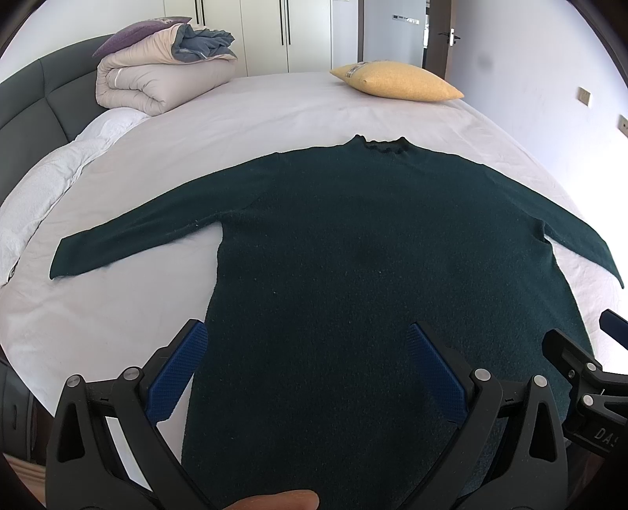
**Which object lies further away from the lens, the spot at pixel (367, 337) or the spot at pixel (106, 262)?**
The spot at pixel (106, 262).

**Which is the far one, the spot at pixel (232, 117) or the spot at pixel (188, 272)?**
The spot at pixel (232, 117).

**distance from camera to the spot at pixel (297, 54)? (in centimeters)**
Roughly 169 cm.

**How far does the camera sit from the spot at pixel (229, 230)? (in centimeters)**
Roughly 29 cm.

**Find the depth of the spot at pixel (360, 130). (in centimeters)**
Roughly 53 cm.

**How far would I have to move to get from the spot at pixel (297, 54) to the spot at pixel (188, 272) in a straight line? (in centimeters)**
Roughly 241 cm.

